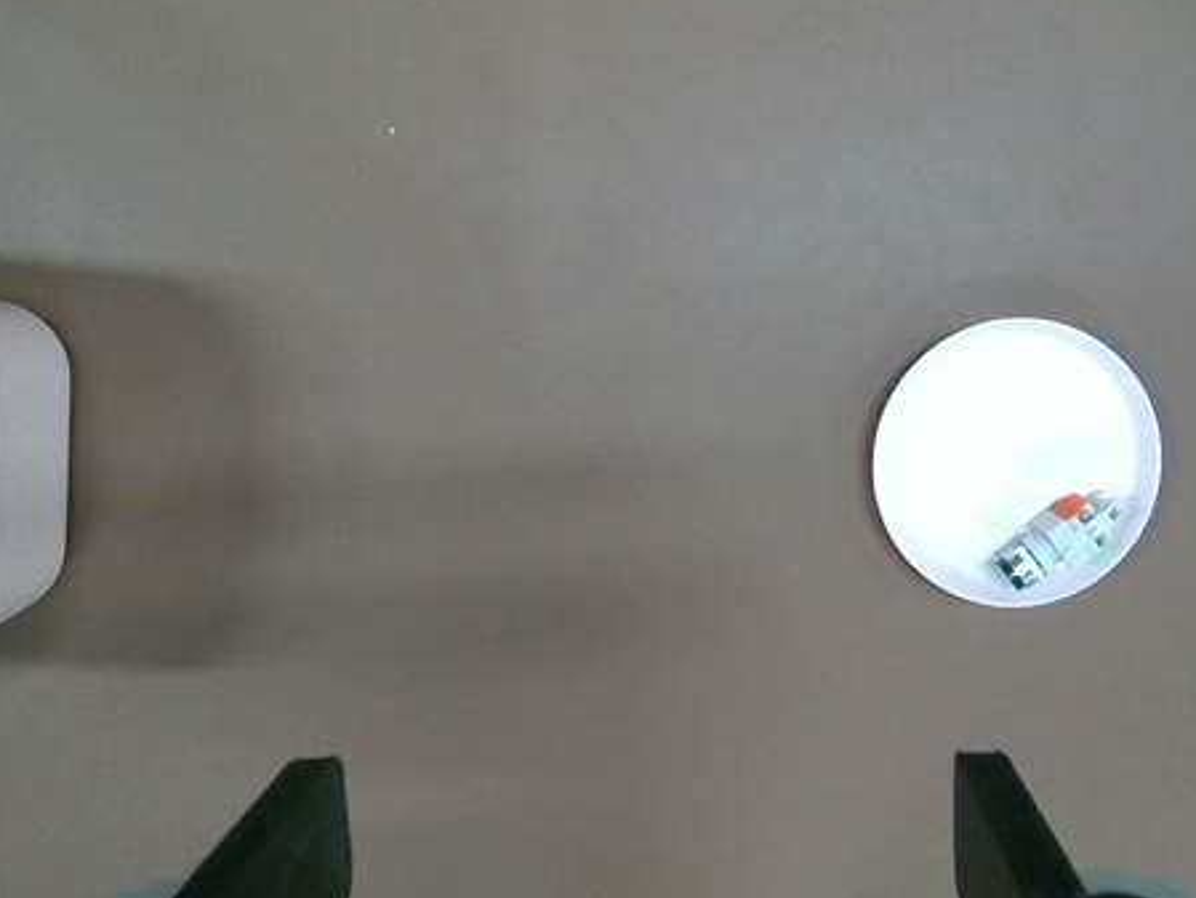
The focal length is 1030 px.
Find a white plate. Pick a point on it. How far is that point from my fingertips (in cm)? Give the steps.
Where the fingertips would meet: pixel (652, 773), depth ≈ 16.4 cm
White plate: pixel (1013, 459), depth ≈ 66.1 cm
Forward = object depth - fingertip depth = 66.1 - 16.4 = 49.7 cm
Right of the fingertips ≈ 19.9 cm
Down from the fingertips ≈ -2.0 cm
Distance = sqrt(forward^2 + right^2 + down^2) = sqrt(49.7^2 + 19.9^2 + (-2.0)^2) = 53.6 cm
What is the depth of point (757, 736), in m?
0.678
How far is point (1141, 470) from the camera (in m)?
0.658
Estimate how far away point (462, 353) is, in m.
0.651
